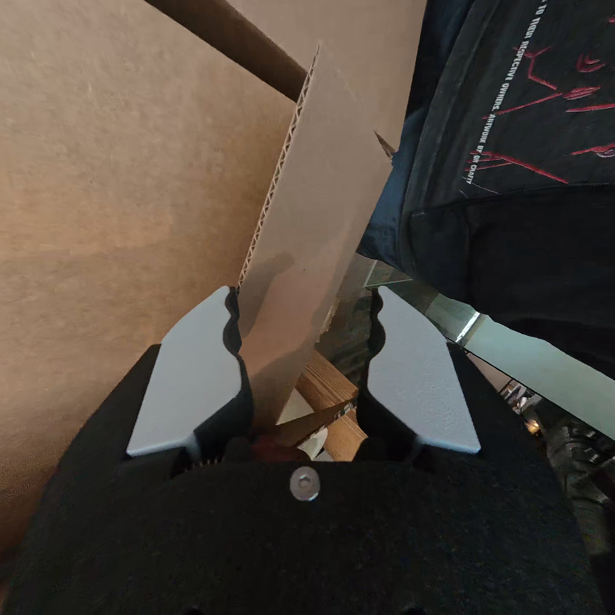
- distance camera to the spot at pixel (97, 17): 9.9 cm
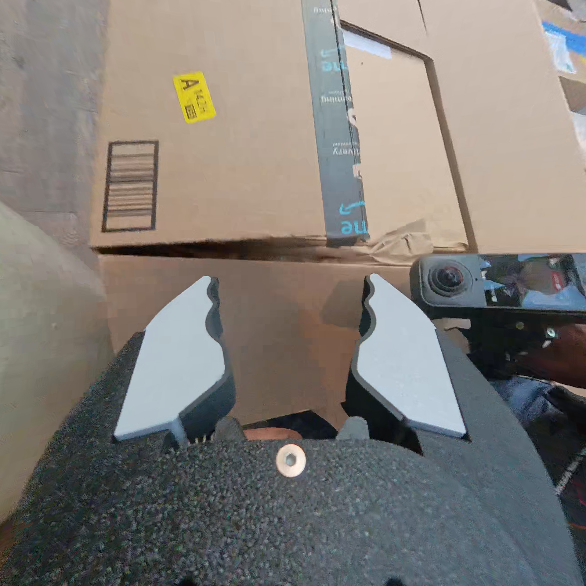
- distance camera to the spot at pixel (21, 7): 100.5 cm
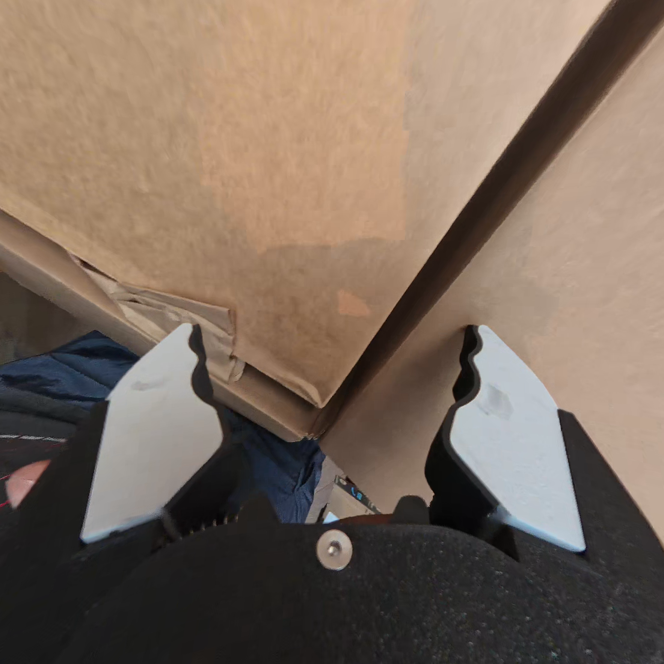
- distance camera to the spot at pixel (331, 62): 12.1 cm
